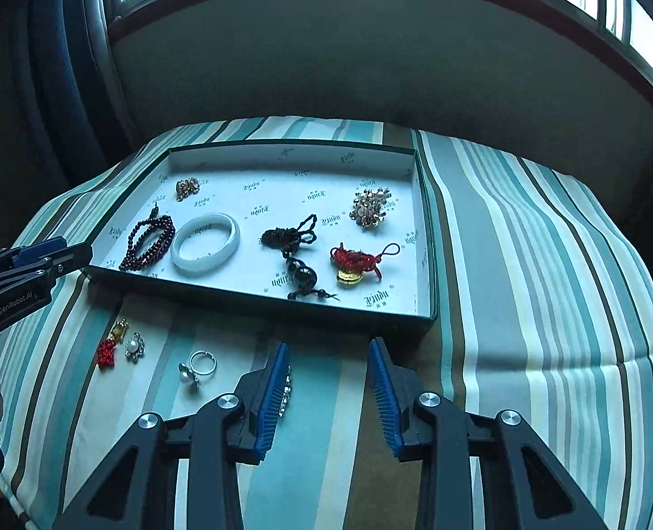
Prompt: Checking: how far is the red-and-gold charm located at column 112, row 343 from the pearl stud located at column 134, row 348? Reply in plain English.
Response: The actual distance between the red-and-gold charm located at column 112, row 343 and the pearl stud located at column 134, row 348 is close to 0.029 m.

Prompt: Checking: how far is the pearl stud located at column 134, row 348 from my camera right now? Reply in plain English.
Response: The camera sees the pearl stud located at column 134, row 348 at a depth of 0.169 m.

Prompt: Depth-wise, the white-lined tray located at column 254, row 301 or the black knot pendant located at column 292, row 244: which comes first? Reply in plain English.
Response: The white-lined tray located at column 254, row 301 and the black knot pendant located at column 292, row 244 differ in depth, and the closer of them is the white-lined tray.

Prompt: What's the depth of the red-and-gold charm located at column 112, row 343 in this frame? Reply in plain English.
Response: The distance from the camera to the red-and-gold charm located at column 112, row 343 comes out to 0.171 m.

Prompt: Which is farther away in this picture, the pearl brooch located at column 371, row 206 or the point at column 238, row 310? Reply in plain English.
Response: In terms of distance to the camera, between the pearl brooch located at column 371, row 206 and the point at column 238, row 310 the larger belongs to the pearl brooch located at column 371, row 206.

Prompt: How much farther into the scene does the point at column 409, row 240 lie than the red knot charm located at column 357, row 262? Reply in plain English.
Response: The front-to-back separation from the red knot charm located at column 357, row 262 back to the point at column 409, row 240 is 0.032 m.

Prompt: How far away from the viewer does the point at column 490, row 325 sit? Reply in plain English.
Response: In camera coordinates, the point at column 490, row 325 has a depth of 0.180 m.

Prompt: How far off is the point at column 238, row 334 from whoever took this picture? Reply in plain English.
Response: Relative to the camera, the point at column 238, row 334 sits at a depth of 0.185 m.

